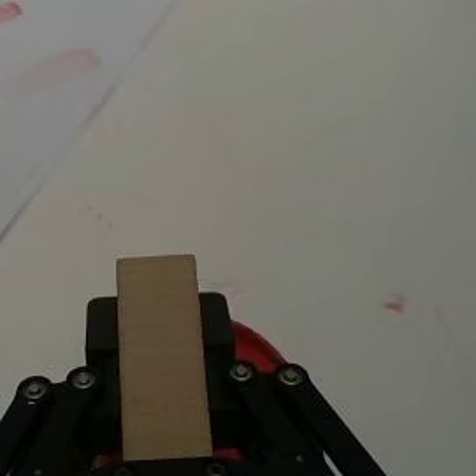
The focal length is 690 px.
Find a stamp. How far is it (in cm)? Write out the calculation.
Pixel: (164, 357)
Edge pixels: (119, 359), (203, 355)
Span in pixels = √((203 − 119)² + (359 − 355)²) = 84 px
True span ≈ 1.7 cm
Depth = focal length × true span ÷ span in pixels = 690 × 1.7 ÷ 84 = 14.0 cm
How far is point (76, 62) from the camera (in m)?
0.292
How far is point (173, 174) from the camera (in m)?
0.264
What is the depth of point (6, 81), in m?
0.282
